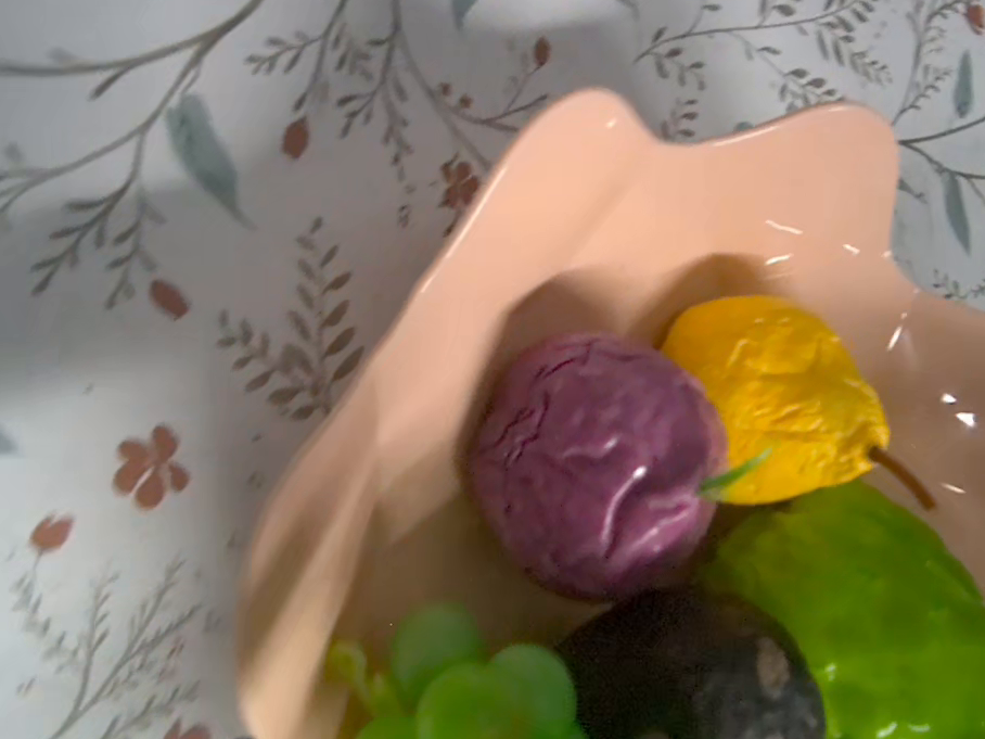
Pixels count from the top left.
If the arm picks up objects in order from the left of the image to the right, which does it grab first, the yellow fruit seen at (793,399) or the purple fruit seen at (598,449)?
the purple fruit
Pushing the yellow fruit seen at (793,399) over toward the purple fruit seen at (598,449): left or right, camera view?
left
